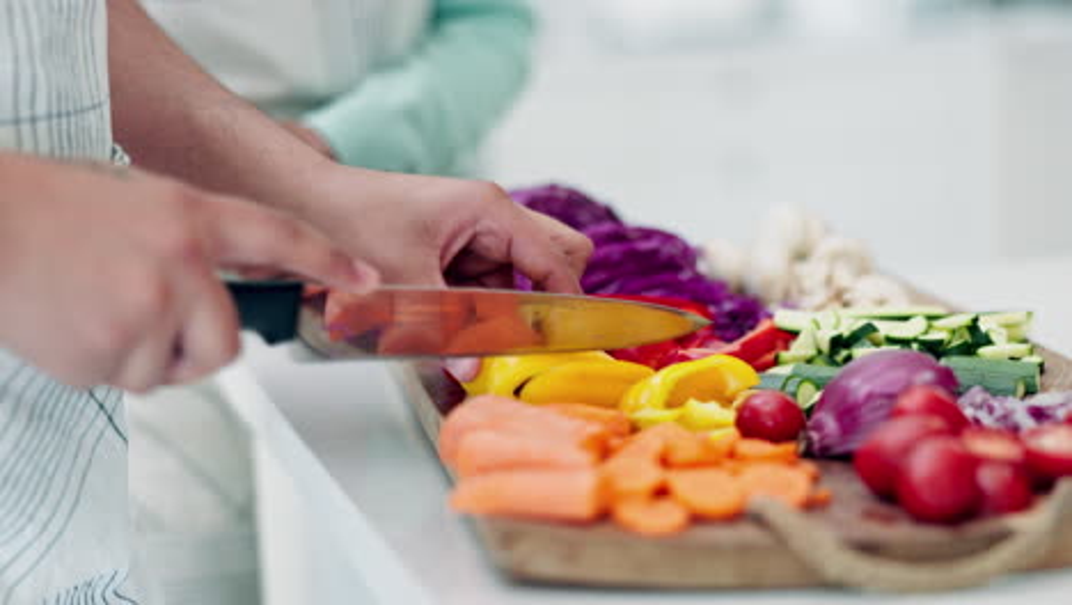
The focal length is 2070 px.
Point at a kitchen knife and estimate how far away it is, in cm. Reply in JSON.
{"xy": [447, 321], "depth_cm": 100.4}
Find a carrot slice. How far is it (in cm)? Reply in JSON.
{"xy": [514, 425], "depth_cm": 93.9}
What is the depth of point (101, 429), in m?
1.02
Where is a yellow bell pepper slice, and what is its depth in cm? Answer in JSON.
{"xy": [523, 370], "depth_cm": 104.4}
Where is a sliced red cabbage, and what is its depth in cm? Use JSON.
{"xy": [642, 260], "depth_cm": 124.3}
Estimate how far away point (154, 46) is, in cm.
115.5
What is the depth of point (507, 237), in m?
1.13
